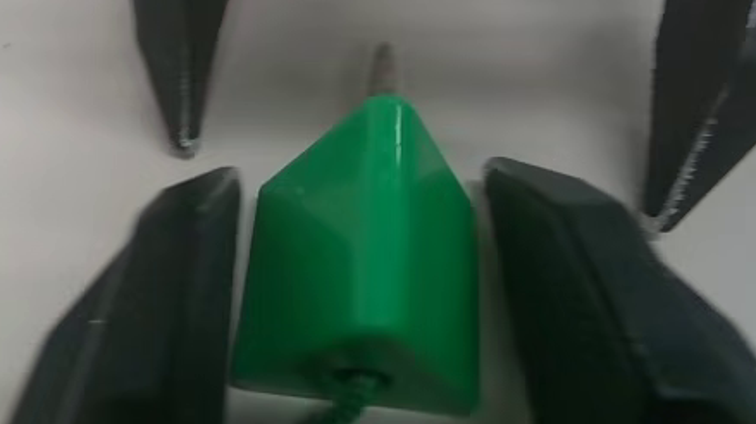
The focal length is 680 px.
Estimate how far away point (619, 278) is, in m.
0.065
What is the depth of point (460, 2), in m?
0.121
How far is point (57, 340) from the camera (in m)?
0.065
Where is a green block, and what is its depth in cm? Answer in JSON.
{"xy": [364, 240], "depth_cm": 7.5}
